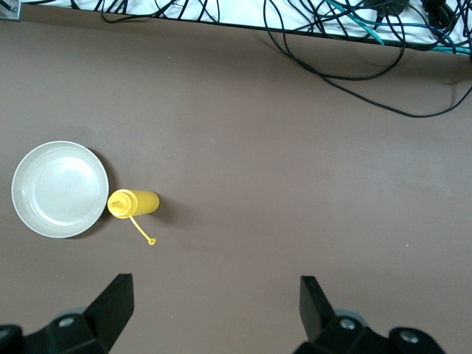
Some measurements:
Input: Figure out whether the yellow squeeze bottle located at (127, 203) lies left or right of the hand.
Output: Left
Input: What forward advance puts the fingertips level with the yellow squeeze bottle located at (127, 203)?
Output: Around 28.9 cm
